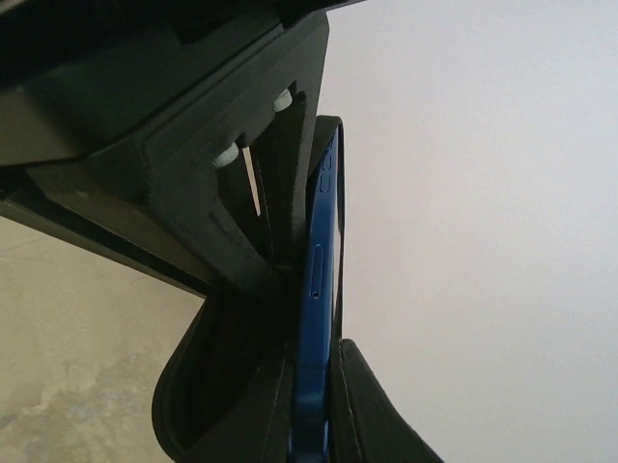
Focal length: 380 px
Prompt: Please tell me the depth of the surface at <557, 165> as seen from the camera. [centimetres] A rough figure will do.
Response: It's about 40 centimetres away.

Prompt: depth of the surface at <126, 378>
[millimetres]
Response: 317 millimetres, roughly.

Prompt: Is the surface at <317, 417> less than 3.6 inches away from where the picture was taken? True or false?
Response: true

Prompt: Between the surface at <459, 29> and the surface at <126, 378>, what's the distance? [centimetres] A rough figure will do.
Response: I get 50 centimetres.

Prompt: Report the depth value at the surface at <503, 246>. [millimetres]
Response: Maybe 445 millimetres.

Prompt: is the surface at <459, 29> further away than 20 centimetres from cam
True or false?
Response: true

